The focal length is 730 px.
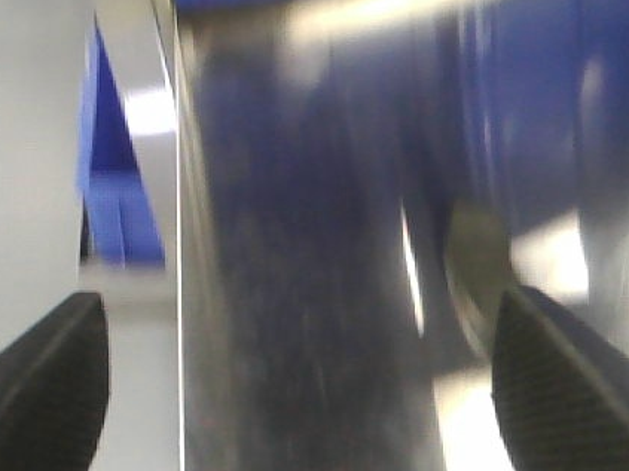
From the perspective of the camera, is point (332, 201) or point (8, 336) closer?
point (332, 201)

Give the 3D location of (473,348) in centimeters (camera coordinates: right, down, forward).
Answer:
(7.9, 5.6, 37.6)

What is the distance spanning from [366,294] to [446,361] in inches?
2.16

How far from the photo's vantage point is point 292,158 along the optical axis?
474 millimetres

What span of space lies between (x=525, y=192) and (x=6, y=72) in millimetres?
1833

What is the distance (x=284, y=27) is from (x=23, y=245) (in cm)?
113.3

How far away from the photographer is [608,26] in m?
0.571

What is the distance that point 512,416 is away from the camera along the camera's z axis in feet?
0.386

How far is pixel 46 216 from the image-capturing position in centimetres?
158.8

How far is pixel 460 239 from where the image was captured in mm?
416

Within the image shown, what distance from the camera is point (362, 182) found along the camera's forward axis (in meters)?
0.457

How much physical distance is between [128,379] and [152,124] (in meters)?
0.680

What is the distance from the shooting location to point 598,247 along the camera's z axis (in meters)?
0.418

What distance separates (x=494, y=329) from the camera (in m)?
0.377

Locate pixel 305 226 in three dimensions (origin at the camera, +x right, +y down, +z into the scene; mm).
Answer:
(-5, -5, 433)

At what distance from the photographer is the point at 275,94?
52.1cm

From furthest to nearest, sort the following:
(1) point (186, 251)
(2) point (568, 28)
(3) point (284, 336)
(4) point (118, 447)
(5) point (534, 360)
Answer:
(4) point (118, 447) → (2) point (568, 28) → (1) point (186, 251) → (3) point (284, 336) → (5) point (534, 360)

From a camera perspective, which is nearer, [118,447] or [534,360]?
[534,360]

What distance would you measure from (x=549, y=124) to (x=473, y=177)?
0.254 ft

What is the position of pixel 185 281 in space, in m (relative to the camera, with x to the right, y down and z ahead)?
(-0.071, 0.025, 0.411)

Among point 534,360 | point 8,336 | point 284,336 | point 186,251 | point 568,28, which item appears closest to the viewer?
point 534,360

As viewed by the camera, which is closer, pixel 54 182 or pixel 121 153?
pixel 121 153

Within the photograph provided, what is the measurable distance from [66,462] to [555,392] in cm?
6.6
